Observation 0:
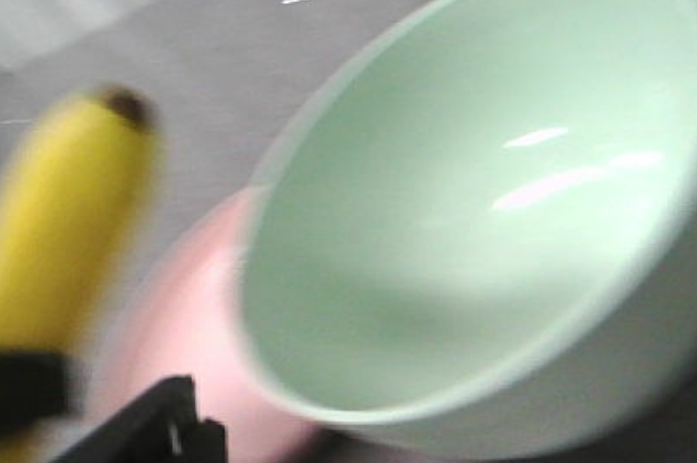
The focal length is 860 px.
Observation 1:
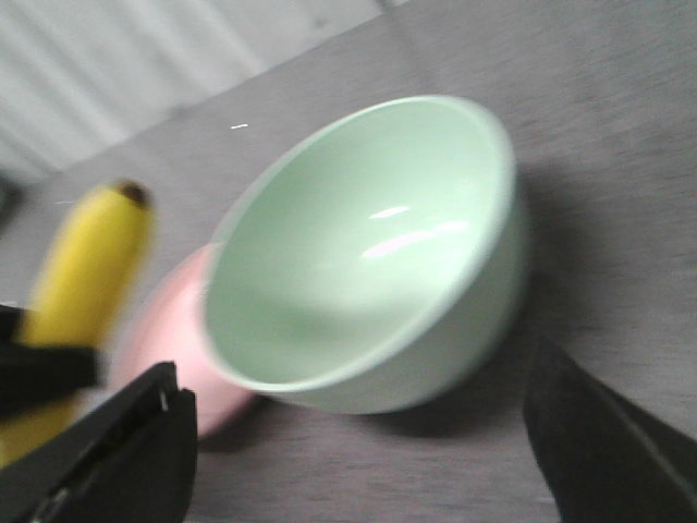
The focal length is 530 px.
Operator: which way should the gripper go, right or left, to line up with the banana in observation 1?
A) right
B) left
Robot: B)
